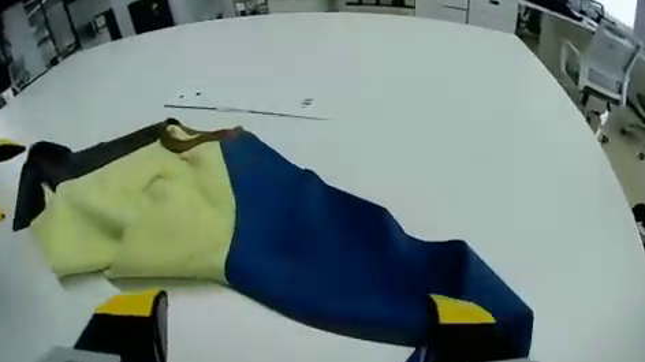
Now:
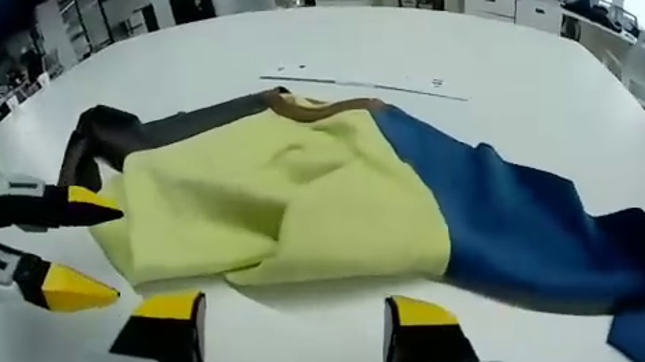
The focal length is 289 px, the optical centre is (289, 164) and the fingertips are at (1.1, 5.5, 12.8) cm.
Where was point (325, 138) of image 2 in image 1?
[184, 167]
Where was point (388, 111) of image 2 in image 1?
[243, 139]
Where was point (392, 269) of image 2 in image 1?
[186, 274]
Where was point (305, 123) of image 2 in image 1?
[176, 153]
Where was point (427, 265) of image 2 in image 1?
[206, 274]
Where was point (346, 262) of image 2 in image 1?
[154, 266]
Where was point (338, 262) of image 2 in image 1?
[150, 266]
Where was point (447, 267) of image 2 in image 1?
[225, 277]
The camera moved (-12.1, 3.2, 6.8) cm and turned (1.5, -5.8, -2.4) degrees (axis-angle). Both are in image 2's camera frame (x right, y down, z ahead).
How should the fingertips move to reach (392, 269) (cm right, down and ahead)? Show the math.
Match in image 1: (186, 274)
Lens distortion: too large to triangulate
Depth ≈ 14.6 cm
Right of the camera ≈ 5.8 cm
Down from the camera ≈ 5.9 cm
Offset = (right, down, depth) − fingertips = (5.8, 5.9, 14.6) − (1.1, 5.5, 12.8) = (4.7, 0.4, 1.8) cm
Between the fingers? no
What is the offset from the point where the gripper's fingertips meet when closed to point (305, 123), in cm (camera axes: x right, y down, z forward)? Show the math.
Match in image 1: (176, 153)
Lens distortion: too large to triangulate
Depth ≈ 28.2 cm
Right of the camera = (x − centre x) × depth / focal length = (305 − 289) × 28.2 / 289 = 1.6 cm
Down from the camera = (y − centre y) × depth / focal length = (123 − 164) × 28.2 / 289 = -4.0 cm
Offset = (right, down, depth) − fingertips = (1.6, -4.0, 28.2) − (1.1, 5.5, 12.8) = (0.5, -9.5, 15.4) cm
Between the fingers? no
